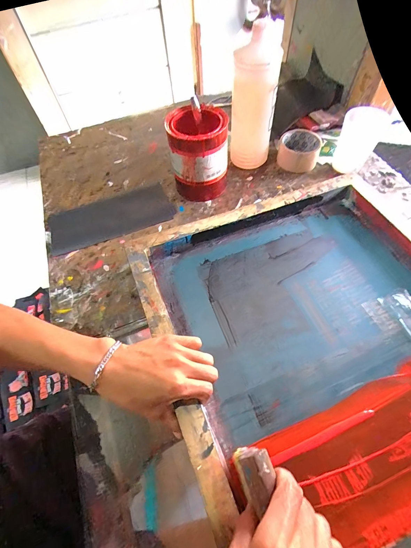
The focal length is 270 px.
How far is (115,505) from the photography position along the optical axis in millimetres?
393

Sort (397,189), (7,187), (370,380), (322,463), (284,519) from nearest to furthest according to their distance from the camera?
(284,519)
(322,463)
(370,380)
(397,189)
(7,187)

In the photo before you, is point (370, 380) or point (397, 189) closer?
point (370, 380)

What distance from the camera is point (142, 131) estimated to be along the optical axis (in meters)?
0.747

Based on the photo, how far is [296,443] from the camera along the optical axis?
32.2 cm

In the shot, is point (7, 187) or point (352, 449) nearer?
point (352, 449)

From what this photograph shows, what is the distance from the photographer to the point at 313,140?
1.954ft

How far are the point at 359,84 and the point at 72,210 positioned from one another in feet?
2.250

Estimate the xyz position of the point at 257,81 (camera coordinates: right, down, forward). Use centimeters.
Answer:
(9.2, -33.8, 48.0)

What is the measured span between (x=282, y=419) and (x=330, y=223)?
1.171ft

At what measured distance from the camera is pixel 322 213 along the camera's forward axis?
524mm

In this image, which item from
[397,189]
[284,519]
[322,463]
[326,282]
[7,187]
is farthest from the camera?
[7,187]

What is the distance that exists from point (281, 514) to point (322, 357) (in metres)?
0.218

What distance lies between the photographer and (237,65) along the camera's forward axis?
48.5 cm

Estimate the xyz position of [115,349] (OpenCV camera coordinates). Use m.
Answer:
(-0.099, 0.083, 0.301)

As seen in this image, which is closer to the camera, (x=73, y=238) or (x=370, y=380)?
(x=370, y=380)

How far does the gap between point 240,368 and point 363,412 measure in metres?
0.158

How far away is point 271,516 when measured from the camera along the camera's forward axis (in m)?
0.196

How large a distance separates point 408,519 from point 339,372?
15.2cm

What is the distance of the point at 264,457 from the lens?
0.777 feet

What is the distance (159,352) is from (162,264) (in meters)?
0.200

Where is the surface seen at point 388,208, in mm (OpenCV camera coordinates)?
(341, -122, 508)

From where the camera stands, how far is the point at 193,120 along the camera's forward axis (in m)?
0.520
